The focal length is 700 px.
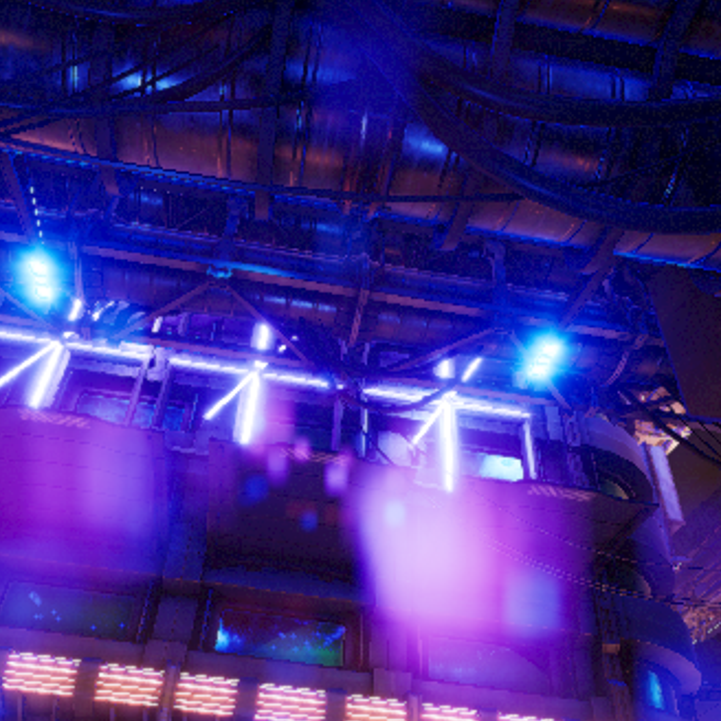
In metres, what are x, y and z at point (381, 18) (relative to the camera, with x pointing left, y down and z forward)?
(-0.14, -2.80, 6.43)

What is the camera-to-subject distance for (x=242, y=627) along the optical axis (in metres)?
15.7

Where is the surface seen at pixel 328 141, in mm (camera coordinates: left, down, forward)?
(326, -1979, 6952)

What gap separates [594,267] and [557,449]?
554 inches

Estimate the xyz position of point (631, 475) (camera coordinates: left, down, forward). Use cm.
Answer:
(-824, 369, 2179)

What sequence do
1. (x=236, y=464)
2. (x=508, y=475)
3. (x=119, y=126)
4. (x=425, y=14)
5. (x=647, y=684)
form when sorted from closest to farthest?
(x=119, y=126), (x=425, y=14), (x=236, y=464), (x=647, y=684), (x=508, y=475)

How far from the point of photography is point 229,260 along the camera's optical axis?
491 inches

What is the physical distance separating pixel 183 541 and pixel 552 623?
9125 millimetres

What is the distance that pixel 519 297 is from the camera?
44.7 ft

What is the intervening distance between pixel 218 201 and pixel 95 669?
969 cm

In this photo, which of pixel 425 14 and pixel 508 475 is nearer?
pixel 425 14

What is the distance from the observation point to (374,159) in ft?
23.1

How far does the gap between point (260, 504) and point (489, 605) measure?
246 inches

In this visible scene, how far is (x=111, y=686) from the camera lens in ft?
42.9

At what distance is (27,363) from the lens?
18546 millimetres

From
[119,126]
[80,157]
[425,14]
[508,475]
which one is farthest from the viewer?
[508,475]

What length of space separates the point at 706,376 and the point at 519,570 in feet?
27.0

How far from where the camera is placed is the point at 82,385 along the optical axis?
19749 mm

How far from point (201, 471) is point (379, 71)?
12998 millimetres

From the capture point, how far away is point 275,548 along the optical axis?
16.0 m

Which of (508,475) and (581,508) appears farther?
(508,475)

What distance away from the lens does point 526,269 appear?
1550cm

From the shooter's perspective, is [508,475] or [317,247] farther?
[508,475]
